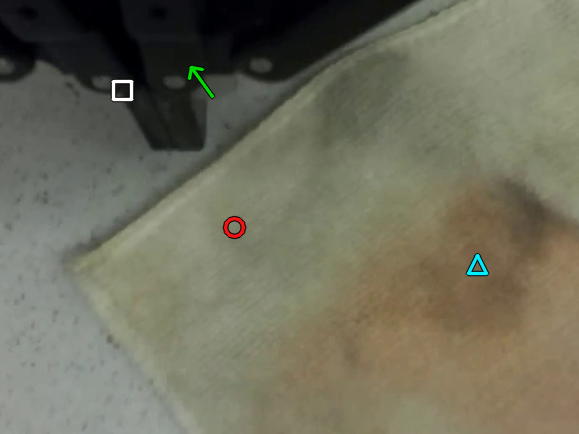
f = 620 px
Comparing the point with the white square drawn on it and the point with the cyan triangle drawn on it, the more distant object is the point with the cyan triangle drawn on it.
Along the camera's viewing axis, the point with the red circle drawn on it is 0.181 metres out.
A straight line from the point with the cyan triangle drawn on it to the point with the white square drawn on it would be 0.102 metres long.
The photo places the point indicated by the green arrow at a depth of 0.122 metres.
